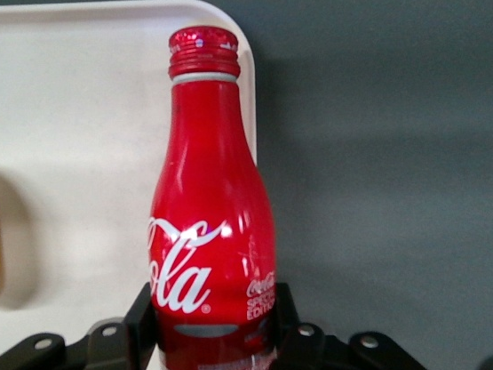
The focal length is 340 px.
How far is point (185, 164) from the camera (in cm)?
12.1
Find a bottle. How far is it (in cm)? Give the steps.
Location: (210, 223)
Edges: (152, 210), (270, 210)
Span in the image = 270 - 152 = 118 px
Real span ≈ 4.4 cm
Distance = focal length · real span / span in the image = 340 · 4.4 / 118 = 12.7 cm
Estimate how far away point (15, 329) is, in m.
0.201
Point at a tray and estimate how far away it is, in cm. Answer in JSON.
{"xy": [59, 87], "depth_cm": 18.3}
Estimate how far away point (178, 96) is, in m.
0.125
